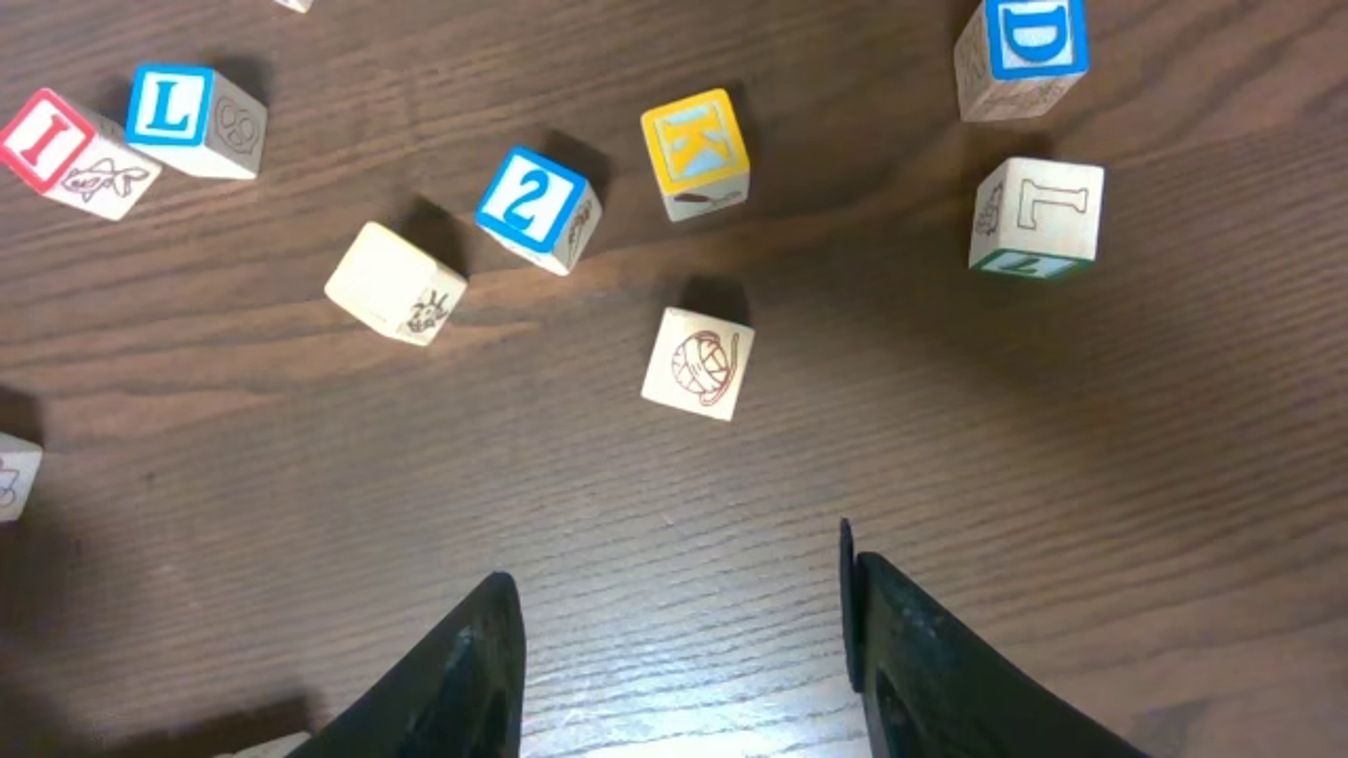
distance the drawing-faced cube seen at x=194, y=118 to the pale-topped wooden cube seen at x=390, y=285: 9.7 cm
viewer distance to the drawing-faced cube seen at x=194, y=118: 24.0 cm
object width the pale-topped wooden cube seen at x=390, y=285: 3.9 cm
